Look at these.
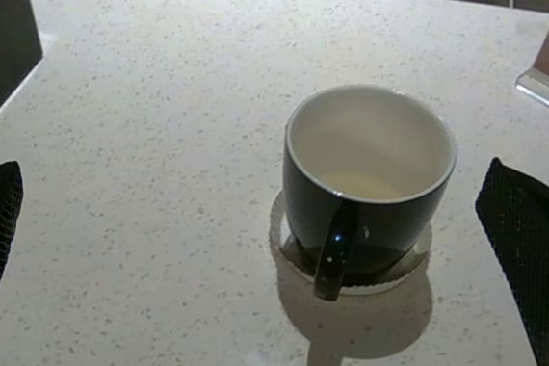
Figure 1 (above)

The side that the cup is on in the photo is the right.
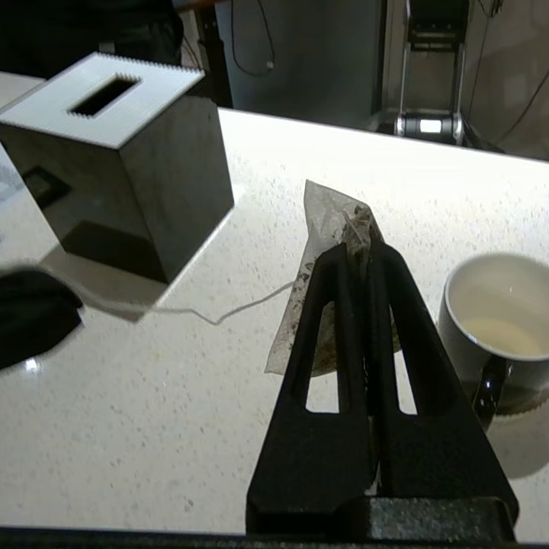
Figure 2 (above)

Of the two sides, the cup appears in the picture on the right.
